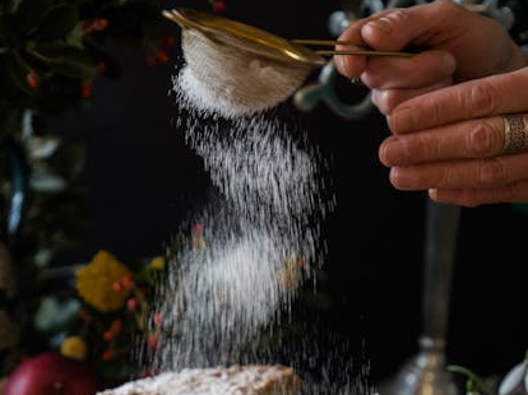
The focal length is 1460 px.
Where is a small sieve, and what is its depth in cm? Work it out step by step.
Pixel: (250, 59)
Endpoints: (184, 51), (408, 54)
Size in the image = √((408 - 184)² + (54 - 51)²) = 224 px
True size ≈ 13.5 cm
Distance from the camera = focal length · true size / size in the image = 1460 · 13.5 / 224 = 88.0 cm
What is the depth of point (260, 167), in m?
0.97
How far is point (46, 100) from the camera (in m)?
1.13
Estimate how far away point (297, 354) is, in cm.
115.1
